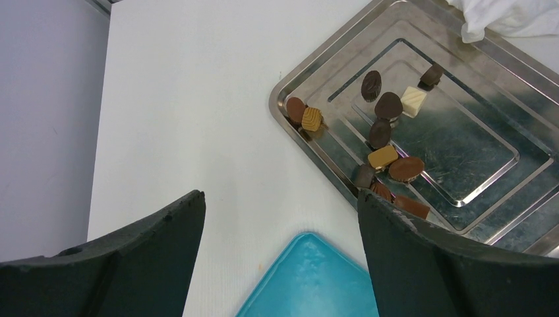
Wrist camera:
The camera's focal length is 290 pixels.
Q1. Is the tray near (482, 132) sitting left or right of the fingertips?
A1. Right.

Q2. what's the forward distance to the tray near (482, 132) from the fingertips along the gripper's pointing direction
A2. Approximately 0.143 metres.

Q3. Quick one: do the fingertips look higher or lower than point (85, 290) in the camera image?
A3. Higher.

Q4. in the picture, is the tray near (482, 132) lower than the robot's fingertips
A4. No.

